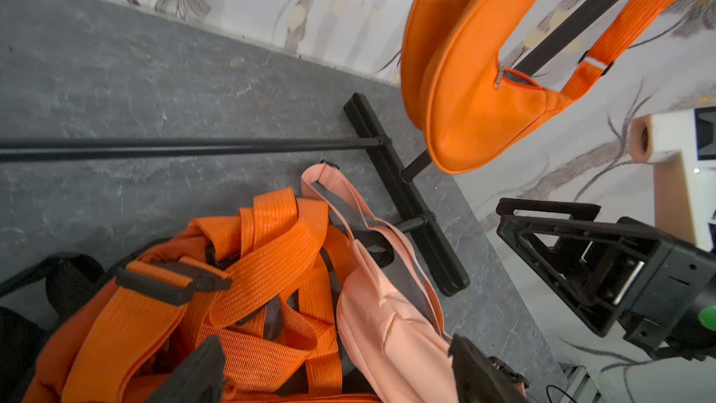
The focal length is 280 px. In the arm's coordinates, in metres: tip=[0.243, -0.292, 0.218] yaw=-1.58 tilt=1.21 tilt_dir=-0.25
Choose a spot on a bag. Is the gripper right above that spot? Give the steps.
Bag: pixel (475, 105)
Going straight down, the gripper lands at: (236, 384)
Gap right in the image ~ 0.123 m
Gap up in the image ~ 0.186 m
Image right, in the arm's axes = (cos(yaw), sin(yaw)) = (cos(-1.58), sin(-1.58)) = (-0.009, -1.000)
Image up, in the arm's axes = (-sin(yaw), cos(yaw)) = (1.000, -0.009)
Move = gap right * image right + gap up * image up = 0.123 * (-0.009, -1.000) + 0.186 * (1.000, -0.009) = (0.185, -0.125) m
Target = tip + move = (0.243, -0.292) + (0.185, -0.125) = (0.428, -0.417) m
Length of the move = sqrt(0.185**2 + (-0.125)**2) = 0.223 m
Lined up (within 0.02 m)? 0.223 >= 0.02, so no
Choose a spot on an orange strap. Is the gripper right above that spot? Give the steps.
Orange strap: pixel (648, 5)
Going straight down, the gripper lands at: (236, 384)
Gap right in the image ~ 0.188 m
Gap up in the image ~ 0.215 m
Image right, in the arm's axes = (cos(yaw), sin(yaw)) = (cos(-1.58), sin(-1.58)) = (-0.009, -1.000)
Image up, in the arm's axes = (-sin(yaw), cos(yaw)) = (1.000, -0.009)
Move = gap right * image right + gap up * image up = 0.188 * (-0.009, -1.000) + 0.215 * (1.000, -0.009) = (0.213, -0.190) m
Target = tip + move = (0.243, -0.292) + (0.213, -0.190) = (0.456, -0.482) m
Length of the move = sqrt(0.213**2 + (-0.190)**2) = 0.285 m
Lined up (within 0.02 m)? 0.285 >= 0.02, so no
